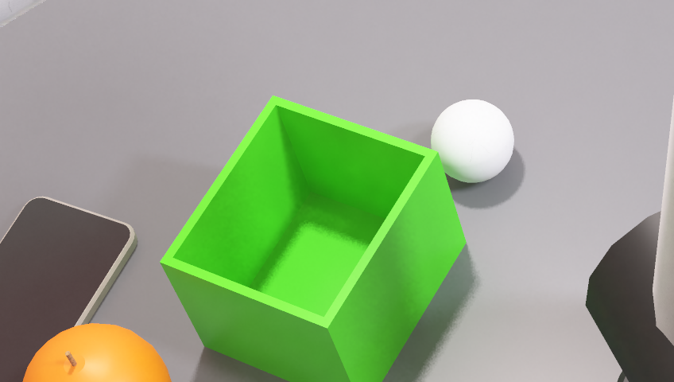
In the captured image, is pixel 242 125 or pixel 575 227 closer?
pixel 575 227

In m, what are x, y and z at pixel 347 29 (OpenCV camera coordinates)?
(0.006, -0.090, 1.178)

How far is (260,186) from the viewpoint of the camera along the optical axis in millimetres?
1066

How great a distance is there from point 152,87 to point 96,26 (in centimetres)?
6.3

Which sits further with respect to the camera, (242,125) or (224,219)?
(242,125)

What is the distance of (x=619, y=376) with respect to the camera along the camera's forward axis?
97.8 cm

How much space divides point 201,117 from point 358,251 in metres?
0.137

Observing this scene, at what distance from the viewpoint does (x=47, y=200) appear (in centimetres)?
114.5

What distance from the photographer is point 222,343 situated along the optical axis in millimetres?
1059

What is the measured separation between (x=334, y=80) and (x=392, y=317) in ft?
0.593

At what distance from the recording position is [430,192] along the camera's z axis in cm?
102.2

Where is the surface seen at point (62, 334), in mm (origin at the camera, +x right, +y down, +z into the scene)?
(-133, 70, 1024)

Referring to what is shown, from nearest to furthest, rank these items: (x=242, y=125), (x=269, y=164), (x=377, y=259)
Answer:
(x=377, y=259) < (x=269, y=164) < (x=242, y=125)

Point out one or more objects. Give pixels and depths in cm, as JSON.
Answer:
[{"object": "ball", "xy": [473, 140], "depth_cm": 106.6}]

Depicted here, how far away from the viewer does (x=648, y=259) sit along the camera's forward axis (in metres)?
0.890

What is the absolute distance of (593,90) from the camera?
3.660 feet

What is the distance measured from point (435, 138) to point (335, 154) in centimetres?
5.4

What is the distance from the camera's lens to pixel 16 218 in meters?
1.143
